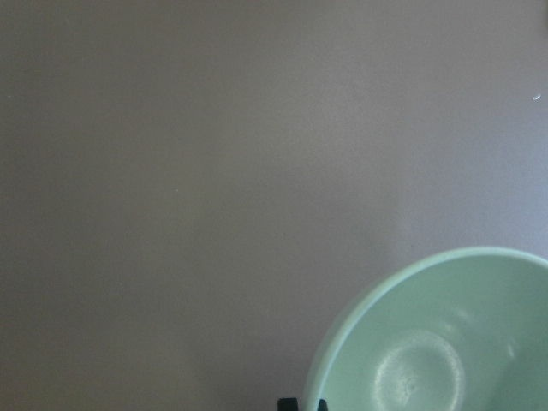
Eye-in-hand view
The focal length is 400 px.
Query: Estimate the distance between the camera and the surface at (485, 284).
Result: Around 20.5 cm
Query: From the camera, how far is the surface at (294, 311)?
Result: Around 23.4 cm
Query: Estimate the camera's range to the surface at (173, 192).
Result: Around 23.0 cm
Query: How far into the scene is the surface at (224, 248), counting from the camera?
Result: Around 23.1 cm
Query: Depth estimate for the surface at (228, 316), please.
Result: Around 22.3 cm
